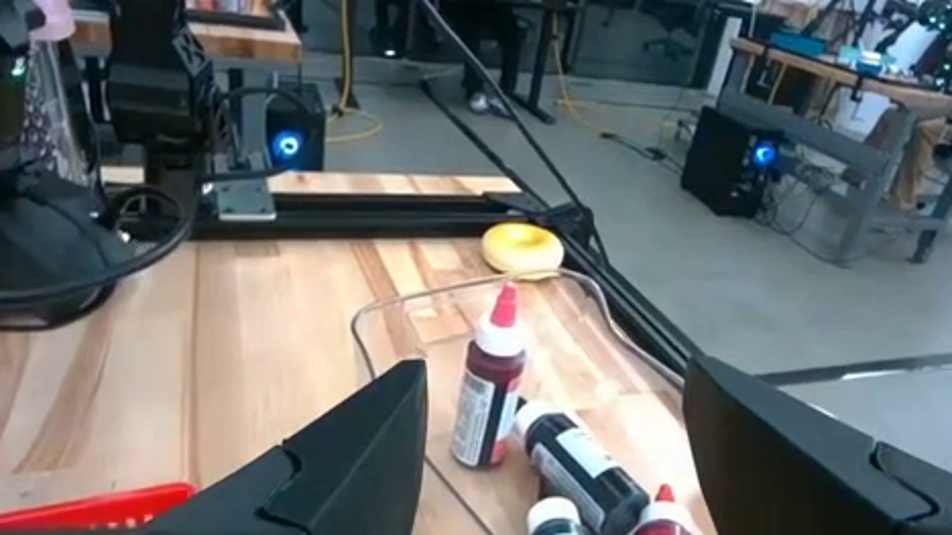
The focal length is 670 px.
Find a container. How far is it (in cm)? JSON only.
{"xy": [590, 375], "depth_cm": 52.8}
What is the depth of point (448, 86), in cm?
485.2
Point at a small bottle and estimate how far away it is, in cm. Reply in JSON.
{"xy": [582, 472], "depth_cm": 37.7}
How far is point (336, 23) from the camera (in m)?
4.477
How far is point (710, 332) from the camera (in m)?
2.469
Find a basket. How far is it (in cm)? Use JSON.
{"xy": [116, 509], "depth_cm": 28.4}
